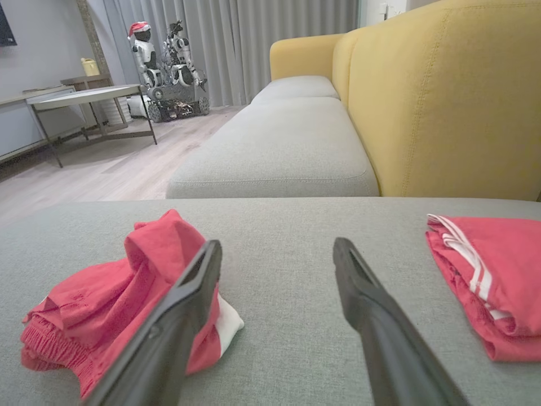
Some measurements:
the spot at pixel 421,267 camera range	30.6 cm.
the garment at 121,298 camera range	21.4 cm.
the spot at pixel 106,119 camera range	306.6 cm.
